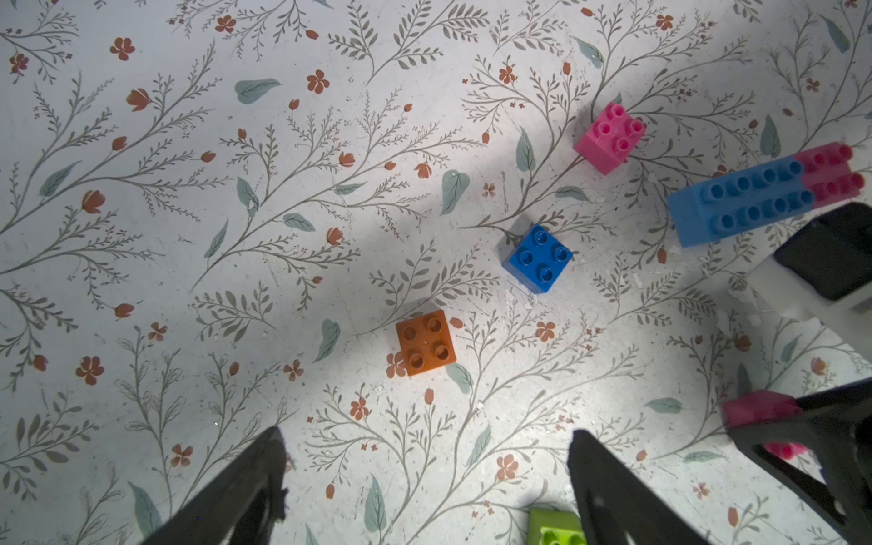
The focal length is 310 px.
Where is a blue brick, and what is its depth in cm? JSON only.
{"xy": [537, 257], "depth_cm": 19.9}
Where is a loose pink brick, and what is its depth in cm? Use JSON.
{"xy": [610, 136], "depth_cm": 21.1}
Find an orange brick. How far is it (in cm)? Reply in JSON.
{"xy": [426, 342], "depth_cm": 18.9}
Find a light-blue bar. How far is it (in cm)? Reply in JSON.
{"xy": [741, 202], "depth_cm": 16.8}
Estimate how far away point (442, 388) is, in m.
0.20
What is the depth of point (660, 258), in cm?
22.3
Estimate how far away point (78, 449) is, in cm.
19.1
